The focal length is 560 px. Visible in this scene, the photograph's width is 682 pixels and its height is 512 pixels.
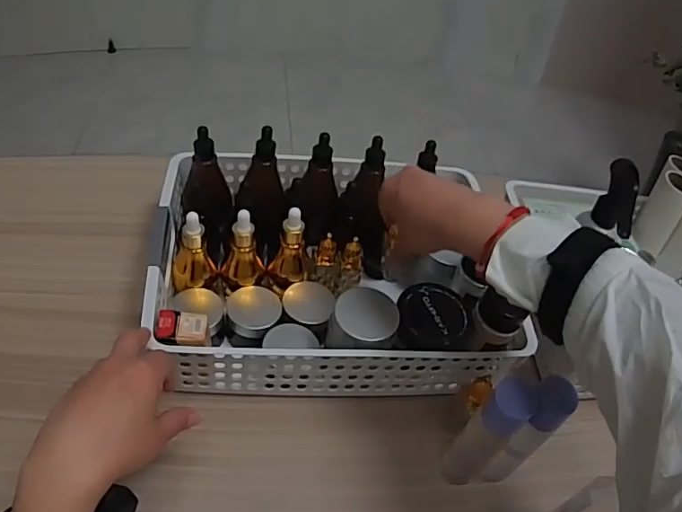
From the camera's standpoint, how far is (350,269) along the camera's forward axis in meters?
0.530

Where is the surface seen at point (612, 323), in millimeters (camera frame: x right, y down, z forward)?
(145, 33, 267)

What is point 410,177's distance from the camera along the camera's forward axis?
1.385 feet

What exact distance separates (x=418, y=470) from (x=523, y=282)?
0.689 ft

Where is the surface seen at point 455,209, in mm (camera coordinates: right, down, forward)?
(79, -32, 375)

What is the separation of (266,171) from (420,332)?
0.223 meters

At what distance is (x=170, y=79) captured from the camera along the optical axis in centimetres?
226.1

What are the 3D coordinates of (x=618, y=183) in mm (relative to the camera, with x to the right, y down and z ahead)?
(251, -66, 452)

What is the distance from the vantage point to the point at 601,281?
0.282m

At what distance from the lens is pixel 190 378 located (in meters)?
0.444

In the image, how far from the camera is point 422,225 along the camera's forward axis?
38.9cm

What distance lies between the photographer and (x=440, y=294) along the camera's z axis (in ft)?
1.593

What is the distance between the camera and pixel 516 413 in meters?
0.367

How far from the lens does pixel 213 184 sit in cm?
54.4

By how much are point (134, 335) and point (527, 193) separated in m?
0.457
